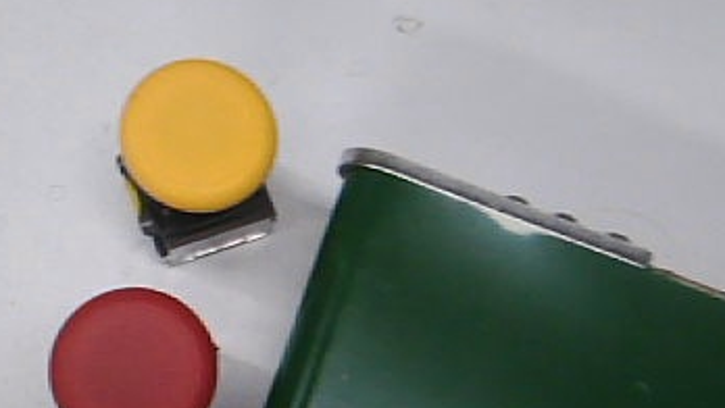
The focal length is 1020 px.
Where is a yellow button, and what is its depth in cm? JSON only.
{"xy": [196, 123], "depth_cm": 25.0}
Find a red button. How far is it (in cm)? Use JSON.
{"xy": [136, 352], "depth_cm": 23.8}
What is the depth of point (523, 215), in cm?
26.2
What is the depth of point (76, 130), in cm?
32.4
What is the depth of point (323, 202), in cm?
32.9
